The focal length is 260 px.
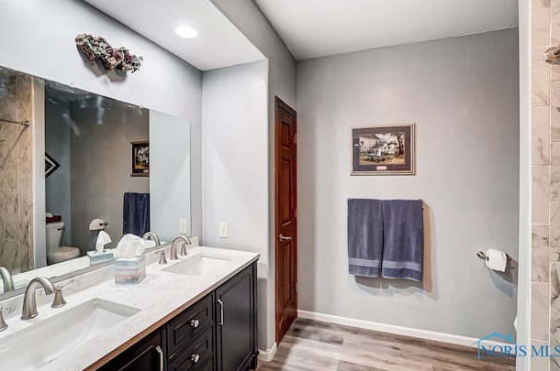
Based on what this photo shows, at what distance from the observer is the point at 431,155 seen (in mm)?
2257

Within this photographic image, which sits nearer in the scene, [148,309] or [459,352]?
[148,309]

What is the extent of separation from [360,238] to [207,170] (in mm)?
1486

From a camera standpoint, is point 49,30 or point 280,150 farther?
point 280,150

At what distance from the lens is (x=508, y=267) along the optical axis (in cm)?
209

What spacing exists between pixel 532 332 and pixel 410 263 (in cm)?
105

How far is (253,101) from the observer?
200 centimetres

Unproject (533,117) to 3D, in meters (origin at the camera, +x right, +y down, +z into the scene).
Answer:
(1.15, -0.31, 1.18)

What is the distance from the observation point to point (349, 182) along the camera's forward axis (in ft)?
8.20

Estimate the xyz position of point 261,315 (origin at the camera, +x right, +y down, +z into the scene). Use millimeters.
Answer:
(-146, 1014, 2053)

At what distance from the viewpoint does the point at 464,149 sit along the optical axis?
2.17 m

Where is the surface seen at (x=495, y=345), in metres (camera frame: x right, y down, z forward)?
(1.76, 1.31, 2.15)

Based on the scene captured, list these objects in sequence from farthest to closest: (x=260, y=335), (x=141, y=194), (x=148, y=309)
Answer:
(x=260, y=335), (x=141, y=194), (x=148, y=309)

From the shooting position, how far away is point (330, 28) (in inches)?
82.0

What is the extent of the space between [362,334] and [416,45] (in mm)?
2632

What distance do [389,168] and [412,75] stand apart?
838mm

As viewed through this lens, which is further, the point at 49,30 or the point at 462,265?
the point at 462,265

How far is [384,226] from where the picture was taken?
2336 mm

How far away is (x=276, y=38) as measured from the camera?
2.16 m

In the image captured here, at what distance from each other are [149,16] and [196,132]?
2.82ft

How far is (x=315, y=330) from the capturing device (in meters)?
2.45

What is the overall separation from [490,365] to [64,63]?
3374 millimetres

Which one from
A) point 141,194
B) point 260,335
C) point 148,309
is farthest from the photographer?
point 260,335
